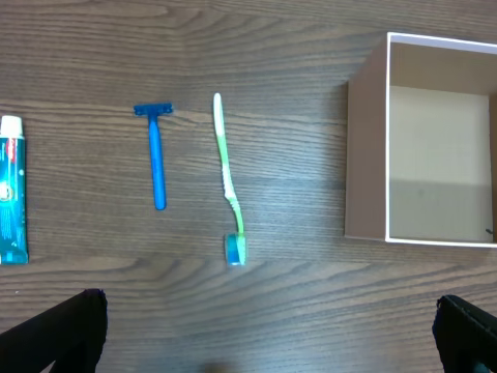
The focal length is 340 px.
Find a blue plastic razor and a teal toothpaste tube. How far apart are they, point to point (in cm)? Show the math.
Blue plastic razor: pixel (150, 110), depth: about 35.9 cm
Teal toothpaste tube: pixel (9, 237), depth: about 32.7 cm
Offset in the image plane: about 18.3 cm
Depth offset = 35.9 - 32.7 = 3.2 cm
Total distance = sqrt(offset in the image plane^2 + depth offset^2) = sqrt(18.3^2 + 3.2^2) = 18.6 cm
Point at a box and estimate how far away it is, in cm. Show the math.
Location: (463, 138)
Edges: (462, 245), (470, 42)
Size in the image = sqrt((470 - 462)^2 + (245 - 42)^2) = 203 px
Physical size: about 22.3 cm
Distance = focal length * physical size / size in the image = 340 * 22.3 / 203 = 37.3 cm
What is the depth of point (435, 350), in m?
0.376
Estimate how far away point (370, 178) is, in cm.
31.4
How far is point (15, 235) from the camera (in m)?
0.327
